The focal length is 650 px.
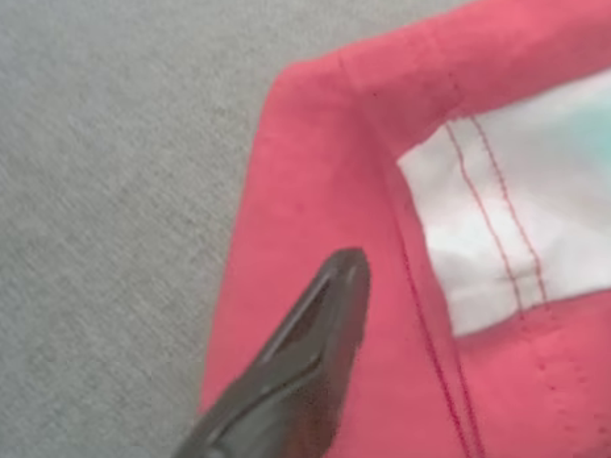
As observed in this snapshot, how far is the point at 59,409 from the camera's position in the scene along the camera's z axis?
0.515 feet

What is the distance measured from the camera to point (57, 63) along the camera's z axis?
23.9cm

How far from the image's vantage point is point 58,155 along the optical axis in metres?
0.21

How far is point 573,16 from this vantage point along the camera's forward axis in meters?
0.11

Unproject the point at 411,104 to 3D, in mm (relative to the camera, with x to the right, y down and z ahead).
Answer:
(19, -23, 120)

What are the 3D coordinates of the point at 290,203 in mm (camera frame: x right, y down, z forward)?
(-2, -5, 130)

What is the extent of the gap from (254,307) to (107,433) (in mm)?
50

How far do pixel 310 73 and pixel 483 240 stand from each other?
0.05 metres

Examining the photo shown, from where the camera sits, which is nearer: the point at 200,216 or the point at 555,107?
the point at 555,107

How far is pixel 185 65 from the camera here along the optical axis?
0.23 metres

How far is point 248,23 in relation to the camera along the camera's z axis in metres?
0.25

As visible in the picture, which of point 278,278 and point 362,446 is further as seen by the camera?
point 278,278

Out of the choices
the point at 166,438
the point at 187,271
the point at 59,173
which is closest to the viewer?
the point at 166,438

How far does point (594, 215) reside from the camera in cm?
10.6

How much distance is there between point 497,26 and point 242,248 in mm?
63

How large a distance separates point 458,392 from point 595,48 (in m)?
0.07

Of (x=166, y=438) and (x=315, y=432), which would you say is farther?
(x=166, y=438)

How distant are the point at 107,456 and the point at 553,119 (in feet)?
0.37

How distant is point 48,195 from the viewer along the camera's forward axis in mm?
199

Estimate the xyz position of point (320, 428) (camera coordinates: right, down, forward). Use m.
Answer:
(0.002, 0.026, 0.088)

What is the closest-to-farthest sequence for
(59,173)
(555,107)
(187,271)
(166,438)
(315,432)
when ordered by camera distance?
(315,432), (555,107), (166,438), (187,271), (59,173)

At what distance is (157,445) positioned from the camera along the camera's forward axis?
5.80 inches

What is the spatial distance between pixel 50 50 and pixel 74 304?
109 millimetres
